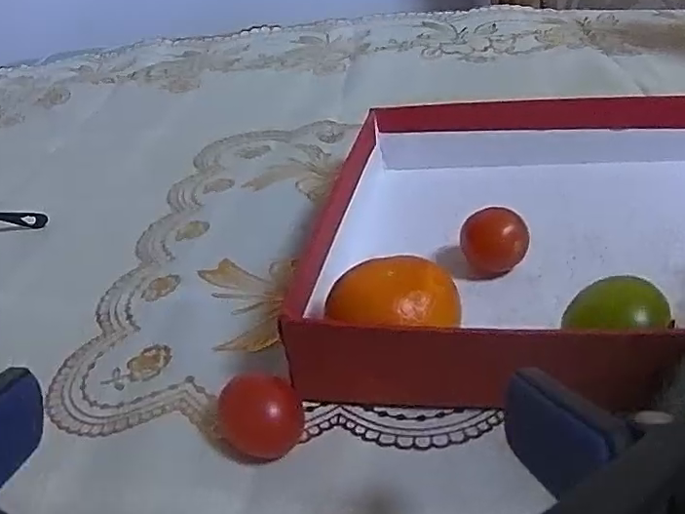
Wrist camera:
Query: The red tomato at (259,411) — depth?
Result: 21 centimeters.
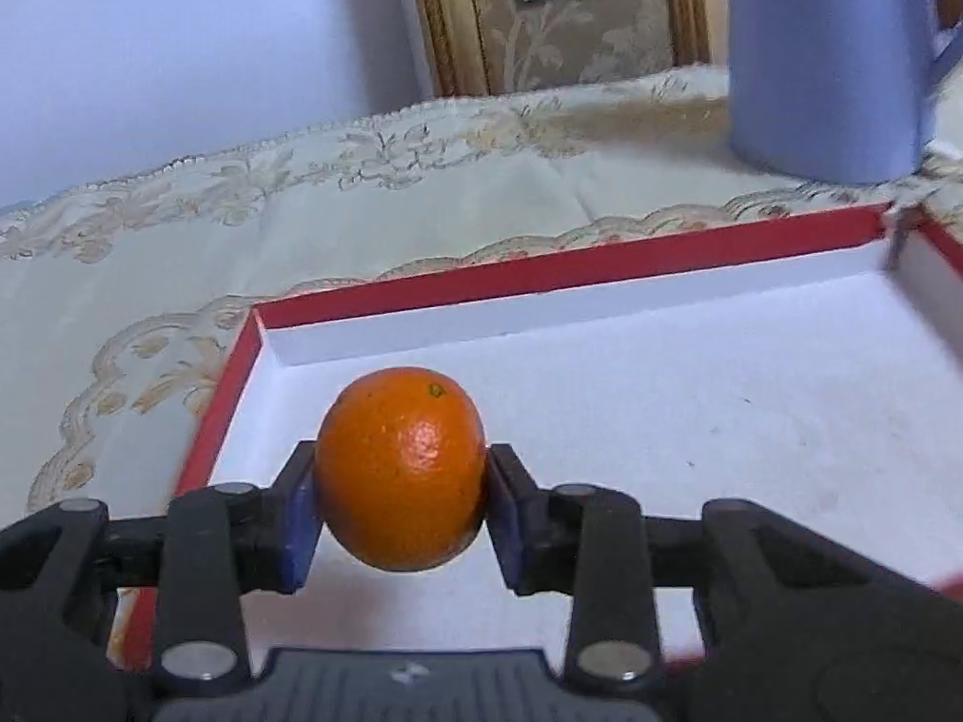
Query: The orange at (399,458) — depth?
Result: 13 centimeters.
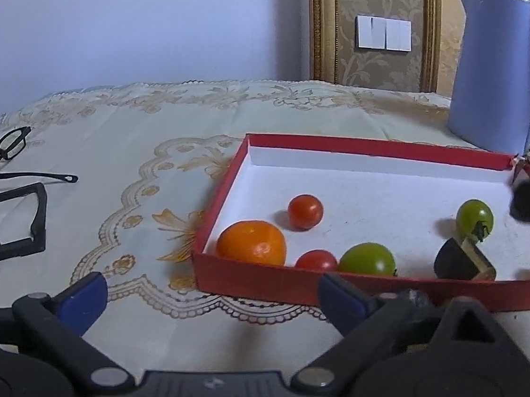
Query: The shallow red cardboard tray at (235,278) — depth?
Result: 21 centimeters.
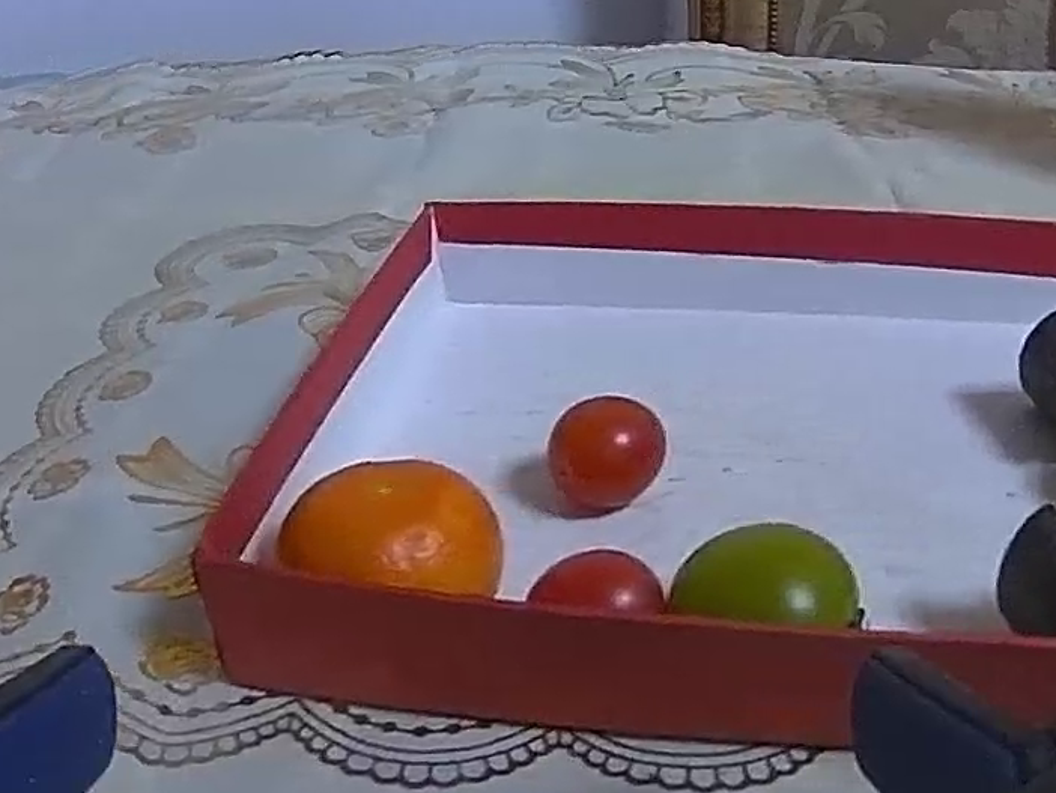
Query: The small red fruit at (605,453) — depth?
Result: 26 centimeters.
